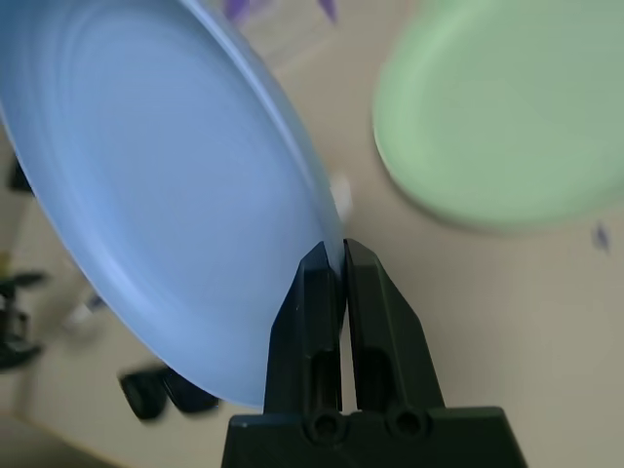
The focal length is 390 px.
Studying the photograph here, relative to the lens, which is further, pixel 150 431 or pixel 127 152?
pixel 150 431

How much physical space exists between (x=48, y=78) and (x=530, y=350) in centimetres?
27.2

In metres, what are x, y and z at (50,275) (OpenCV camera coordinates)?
(-0.369, 0.060, 0.544)

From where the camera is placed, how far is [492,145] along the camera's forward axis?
241 millimetres

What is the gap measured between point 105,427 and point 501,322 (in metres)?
0.390

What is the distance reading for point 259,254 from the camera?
0.509 ft

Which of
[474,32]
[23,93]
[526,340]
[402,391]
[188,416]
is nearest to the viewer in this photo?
[402,391]

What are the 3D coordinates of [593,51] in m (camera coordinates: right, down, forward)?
(0.165, -0.105, 0.220)

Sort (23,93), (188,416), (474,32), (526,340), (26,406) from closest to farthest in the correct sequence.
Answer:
1. (23,93)
2. (526,340)
3. (474,32)
4. (188,416)
5. (26,406)

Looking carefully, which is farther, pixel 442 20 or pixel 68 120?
pixel 442 20

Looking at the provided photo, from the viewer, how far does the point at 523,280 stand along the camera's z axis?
219 millimetres

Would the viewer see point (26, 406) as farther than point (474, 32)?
Yes

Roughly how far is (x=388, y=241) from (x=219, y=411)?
19.8cm

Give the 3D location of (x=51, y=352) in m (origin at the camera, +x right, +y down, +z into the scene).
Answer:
(-0.327, 0.152, 0.484)

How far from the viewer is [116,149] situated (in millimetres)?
172

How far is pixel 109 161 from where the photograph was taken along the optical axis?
0.585 feet

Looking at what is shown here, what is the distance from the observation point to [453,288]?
23.9 centimetres

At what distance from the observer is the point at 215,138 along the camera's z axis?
139mm

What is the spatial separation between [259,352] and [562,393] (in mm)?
158

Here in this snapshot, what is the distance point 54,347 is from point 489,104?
0.551 m

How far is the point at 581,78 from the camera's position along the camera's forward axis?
0.220 metres

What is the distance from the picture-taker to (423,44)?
28.4 cm

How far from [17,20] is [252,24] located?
26.2 cm
